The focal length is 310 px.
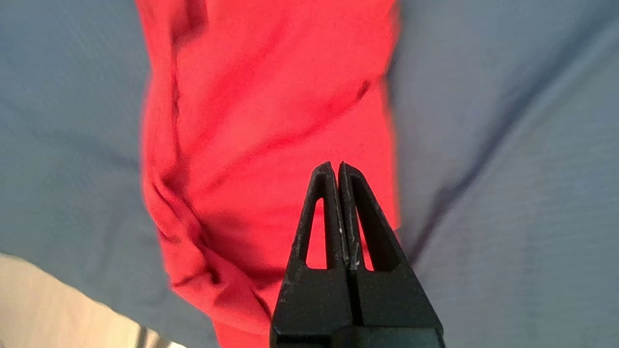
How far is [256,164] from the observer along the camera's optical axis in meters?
0.198

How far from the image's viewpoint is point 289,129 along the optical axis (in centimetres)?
19.2

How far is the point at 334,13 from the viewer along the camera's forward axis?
7.89 inches

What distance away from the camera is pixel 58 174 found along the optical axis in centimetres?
26.8

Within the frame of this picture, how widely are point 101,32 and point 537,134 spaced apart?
330 millimetres

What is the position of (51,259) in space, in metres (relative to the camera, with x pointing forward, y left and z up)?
(0.282, 0.239, -0.078)

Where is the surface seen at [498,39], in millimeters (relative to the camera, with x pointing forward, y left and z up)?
(200, -122, 88)

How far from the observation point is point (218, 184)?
0.670ft

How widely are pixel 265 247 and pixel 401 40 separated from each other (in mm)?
168

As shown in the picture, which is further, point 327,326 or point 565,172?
point 565,172

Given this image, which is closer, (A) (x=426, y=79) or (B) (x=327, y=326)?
(B) (x=327, y=326)

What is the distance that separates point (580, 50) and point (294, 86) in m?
0.179

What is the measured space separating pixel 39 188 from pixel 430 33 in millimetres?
350

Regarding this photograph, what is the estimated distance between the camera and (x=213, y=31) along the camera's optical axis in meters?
0.200

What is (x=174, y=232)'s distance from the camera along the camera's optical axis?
0.205m

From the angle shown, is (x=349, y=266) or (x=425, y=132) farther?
(x=425, y=132)

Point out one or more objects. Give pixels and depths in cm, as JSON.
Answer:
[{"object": "red cloth", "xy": [270, 121], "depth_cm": 19.0}]

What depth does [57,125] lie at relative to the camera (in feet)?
0.855
